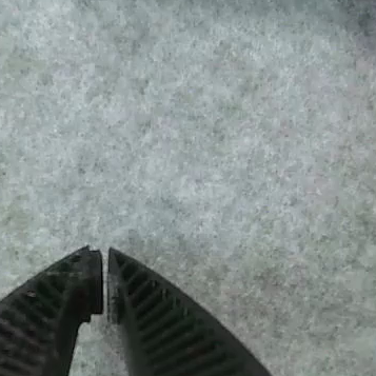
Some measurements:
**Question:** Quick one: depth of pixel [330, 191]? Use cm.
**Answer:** It's 15.0 cm away.

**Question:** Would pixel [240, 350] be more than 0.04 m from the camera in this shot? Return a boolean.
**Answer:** True

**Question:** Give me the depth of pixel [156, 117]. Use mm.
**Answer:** I'd say 141 mm.

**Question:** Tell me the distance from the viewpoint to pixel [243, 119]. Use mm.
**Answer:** 146 mm from the camera.

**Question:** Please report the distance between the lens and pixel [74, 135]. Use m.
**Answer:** It's roughly 0.136 m from the lens.

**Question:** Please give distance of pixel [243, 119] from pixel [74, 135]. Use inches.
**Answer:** Best guess: 2.0 in.

